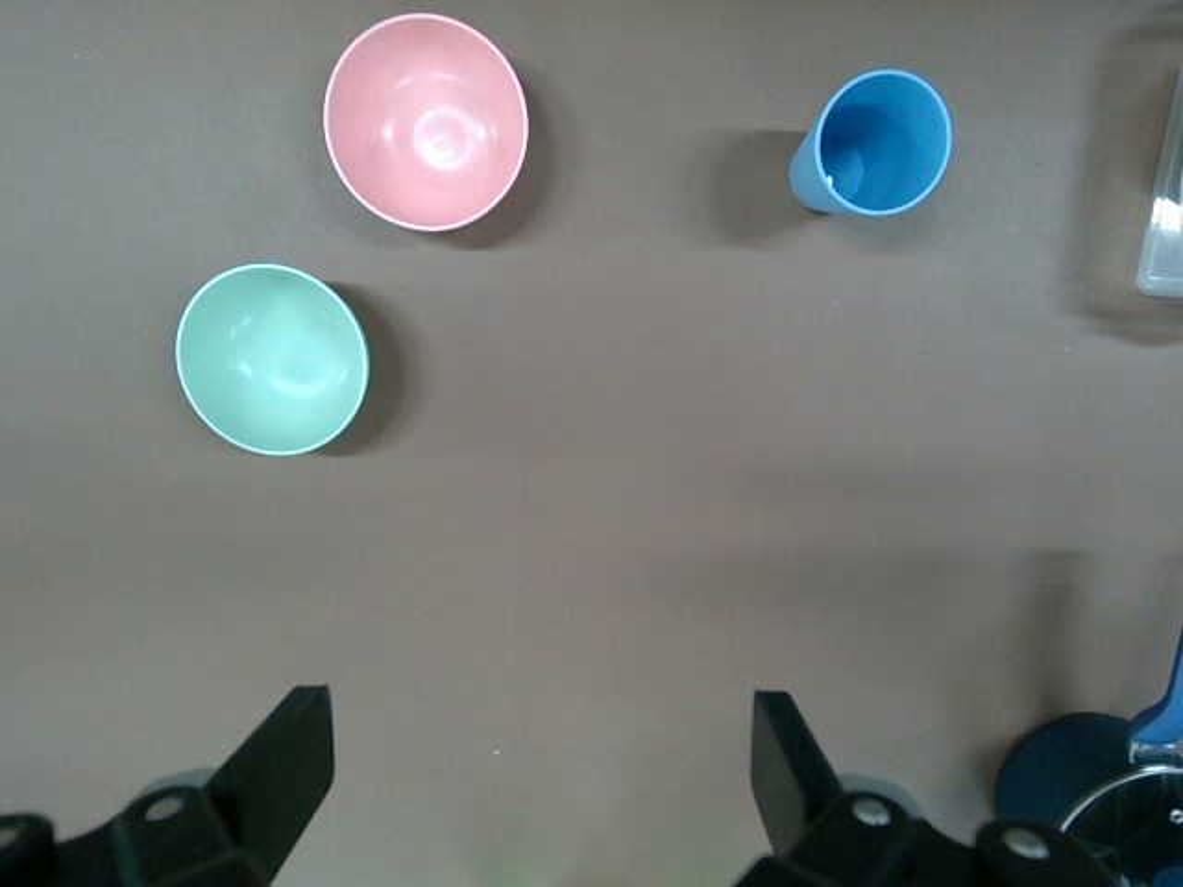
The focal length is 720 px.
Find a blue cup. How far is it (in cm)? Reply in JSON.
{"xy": [878, 145], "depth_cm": 49.9}
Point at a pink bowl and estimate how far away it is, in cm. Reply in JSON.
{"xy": [426, 121], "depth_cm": 51.1}
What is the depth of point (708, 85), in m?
0.52
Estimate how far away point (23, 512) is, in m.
0.58
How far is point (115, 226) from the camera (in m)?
0.53
